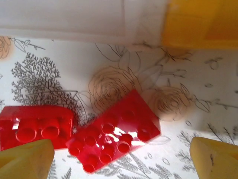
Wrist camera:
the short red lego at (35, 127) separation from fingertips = 6 cm
